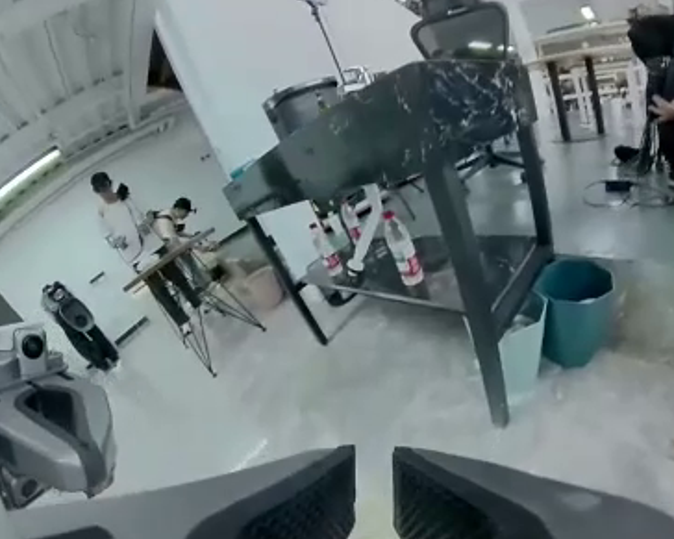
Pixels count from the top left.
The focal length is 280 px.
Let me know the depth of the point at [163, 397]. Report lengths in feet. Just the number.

5.8

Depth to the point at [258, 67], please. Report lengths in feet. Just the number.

6.2

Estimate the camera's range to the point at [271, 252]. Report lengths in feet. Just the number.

4.1

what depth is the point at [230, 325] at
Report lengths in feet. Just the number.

7.6

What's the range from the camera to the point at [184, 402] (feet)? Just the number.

5.1

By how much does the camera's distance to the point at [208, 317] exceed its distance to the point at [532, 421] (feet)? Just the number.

7.2

